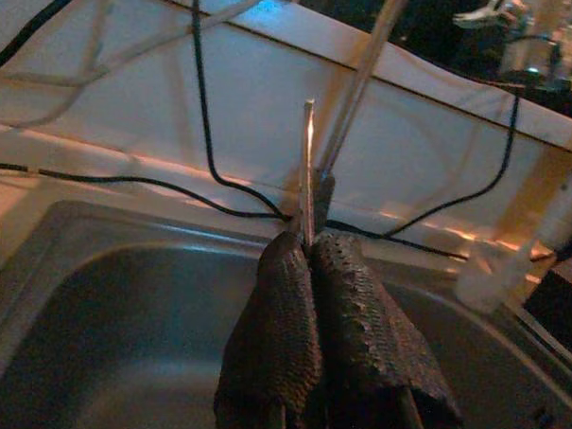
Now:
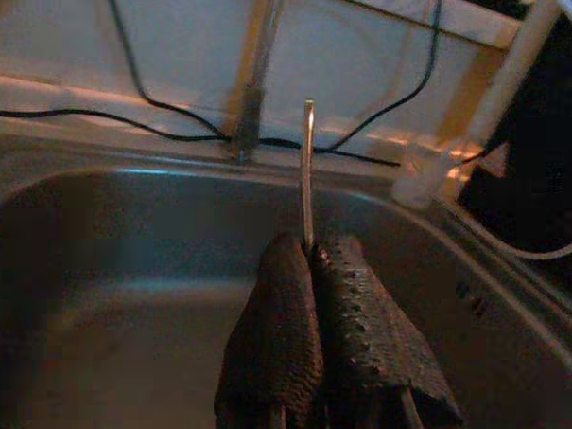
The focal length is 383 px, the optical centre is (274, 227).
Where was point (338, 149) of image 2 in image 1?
[395, 235]
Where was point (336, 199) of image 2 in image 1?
[395, 293]
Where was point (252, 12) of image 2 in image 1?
[329, 99]
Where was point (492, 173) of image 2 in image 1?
[569, 282]
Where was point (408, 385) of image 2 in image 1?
on the gripper
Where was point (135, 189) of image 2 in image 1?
[191, 268]
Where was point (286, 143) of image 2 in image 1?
[346, 227]
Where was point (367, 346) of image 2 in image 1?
on the gripper
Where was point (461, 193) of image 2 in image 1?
[530, 298]
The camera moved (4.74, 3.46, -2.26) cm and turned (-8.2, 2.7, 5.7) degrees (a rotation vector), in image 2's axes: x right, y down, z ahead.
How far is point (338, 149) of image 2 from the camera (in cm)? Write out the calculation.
In image 1: (395, 235)
Lens distortion: small
Without the rotation = (395, 235) rotated by (8.2, -2.7, -5.7) degrees = (374, 169)
Disparity in x = 374 - 338 = 36 px
Pixels from centre = 374 - 274 = 100 px
Depth = (focal length · move right - pixels from centre · move ahead) / disparity = (383 · 4.74 - 100 · (-2.26)) / 36 = (1815.42 - (-226)) / 36 = 2041.42 / 36 = 56.7 cm
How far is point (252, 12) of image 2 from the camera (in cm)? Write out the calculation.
In image 1: (329, 99)
Lens distortion: small
Without the rotation = (329, 99) rotated by (8.2, -2.7, -5.7) degrees = (297, 31)
Disparity in x = 297 - 252 = 45 px
Pixels from centre = 297 - 274 = 23 px
Depth = (focal length · move right - pixels from centre · move ahead) / disparity = (383 · 4.74 - 23 · (-2.26)) / 45 = (1815.42 - (-51.98)) / 45 = 1867.4 / 45 = 41.5 cm
